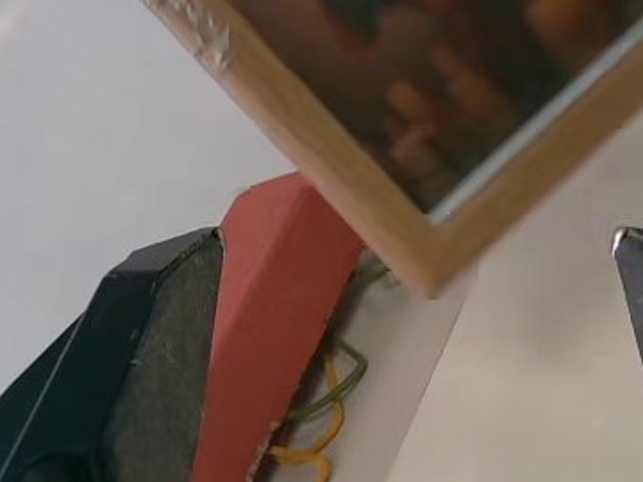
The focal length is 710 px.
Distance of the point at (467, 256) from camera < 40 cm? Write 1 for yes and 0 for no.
1
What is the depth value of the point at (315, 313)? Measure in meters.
Approximately 0.370 m
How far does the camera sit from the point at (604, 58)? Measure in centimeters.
Approximately 18.1 cm
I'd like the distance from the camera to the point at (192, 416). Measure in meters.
Approximately 0.089 m
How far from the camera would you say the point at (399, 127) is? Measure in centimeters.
Approximately 18.1 cm
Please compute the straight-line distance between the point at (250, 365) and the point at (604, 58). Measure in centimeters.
Approximately 23.0 cm
